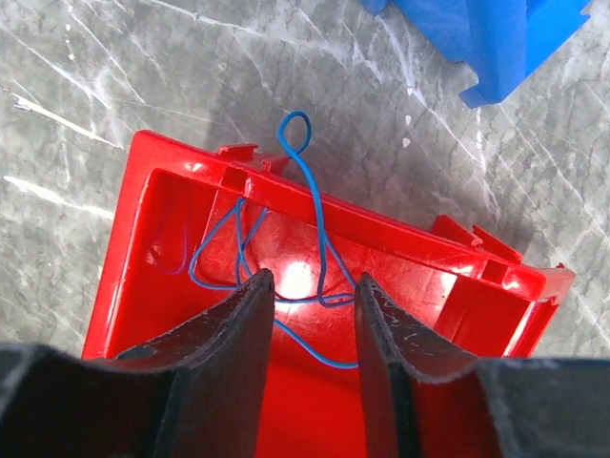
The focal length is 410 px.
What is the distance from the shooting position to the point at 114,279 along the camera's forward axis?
143 mm

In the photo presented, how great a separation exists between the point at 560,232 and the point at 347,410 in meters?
0.142

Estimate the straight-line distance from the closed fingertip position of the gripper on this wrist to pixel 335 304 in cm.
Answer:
7.2

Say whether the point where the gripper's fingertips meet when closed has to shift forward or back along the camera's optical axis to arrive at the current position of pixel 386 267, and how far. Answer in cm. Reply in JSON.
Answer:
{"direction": "forward", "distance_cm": 6.1}

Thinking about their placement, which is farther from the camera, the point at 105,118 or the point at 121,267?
the point at 105,118

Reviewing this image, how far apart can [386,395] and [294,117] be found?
0.160m

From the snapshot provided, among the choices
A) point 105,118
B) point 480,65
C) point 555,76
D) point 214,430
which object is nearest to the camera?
point 214,430

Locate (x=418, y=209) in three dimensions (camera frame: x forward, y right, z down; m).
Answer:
(0.205, 0.058, -0.010)

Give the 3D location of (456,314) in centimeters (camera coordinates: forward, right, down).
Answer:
(20.9, 7.9, 4.4)

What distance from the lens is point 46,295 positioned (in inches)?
9.27

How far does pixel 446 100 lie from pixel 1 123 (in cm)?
22.3

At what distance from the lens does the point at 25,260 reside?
232 millimetres

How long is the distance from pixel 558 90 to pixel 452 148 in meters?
0.056

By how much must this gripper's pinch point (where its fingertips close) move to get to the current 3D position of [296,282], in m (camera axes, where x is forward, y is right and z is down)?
(0.069, -0.008, 0.010)

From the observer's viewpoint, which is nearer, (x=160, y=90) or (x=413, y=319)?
(x=413, y=319)

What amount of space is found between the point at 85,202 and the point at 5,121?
0.055 meters

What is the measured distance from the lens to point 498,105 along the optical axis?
19.1 cm

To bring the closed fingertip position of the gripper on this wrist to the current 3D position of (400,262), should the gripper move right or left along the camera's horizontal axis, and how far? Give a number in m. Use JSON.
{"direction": "right", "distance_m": 0.046}

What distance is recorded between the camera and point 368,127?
19.9cm

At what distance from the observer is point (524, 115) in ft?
0.625

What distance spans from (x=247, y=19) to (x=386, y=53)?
2.65 inches

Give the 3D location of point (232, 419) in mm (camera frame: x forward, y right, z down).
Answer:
(88, -15, 40)

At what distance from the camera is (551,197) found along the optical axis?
0.197 m

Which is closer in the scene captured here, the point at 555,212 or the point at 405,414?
the point at 405,414

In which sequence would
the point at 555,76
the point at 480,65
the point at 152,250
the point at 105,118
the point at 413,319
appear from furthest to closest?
the point at 105,118
the point at 555,76
the point at 152,250
the point at 480,65
the point at 413,319

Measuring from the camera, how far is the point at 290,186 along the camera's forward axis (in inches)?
5.14

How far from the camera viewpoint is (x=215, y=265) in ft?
0.721
